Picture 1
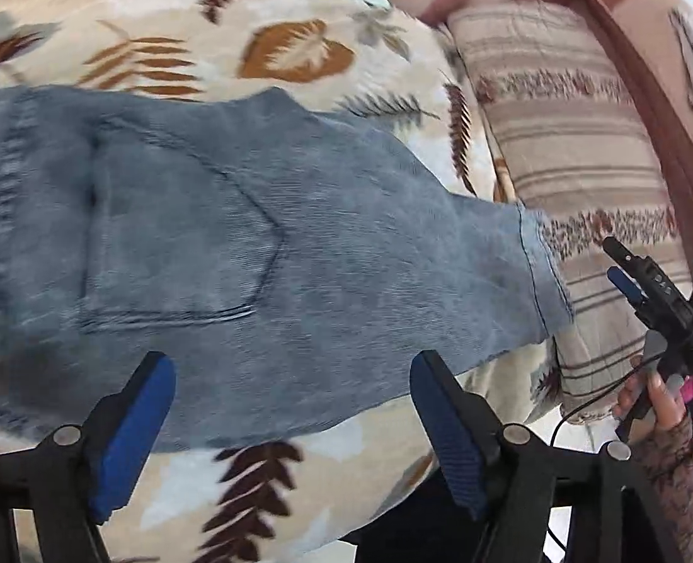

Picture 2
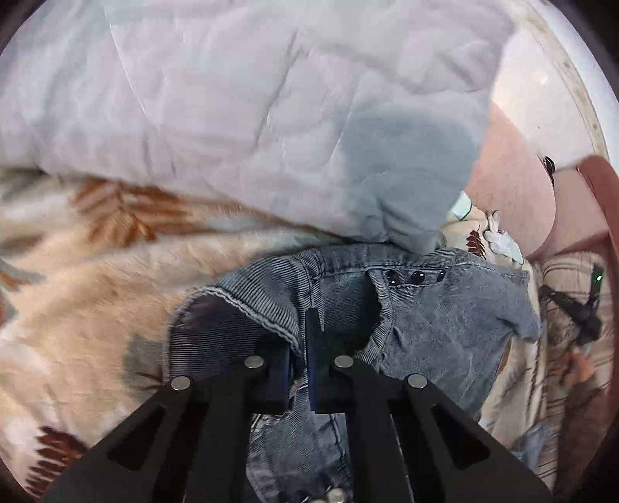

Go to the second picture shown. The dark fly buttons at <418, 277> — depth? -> Roughly 17.7cm
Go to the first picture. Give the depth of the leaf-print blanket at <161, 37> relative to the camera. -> Roughly 25.6cm
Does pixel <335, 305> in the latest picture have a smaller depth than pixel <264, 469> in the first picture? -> Yes
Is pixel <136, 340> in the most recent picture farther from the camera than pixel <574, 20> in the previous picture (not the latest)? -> No
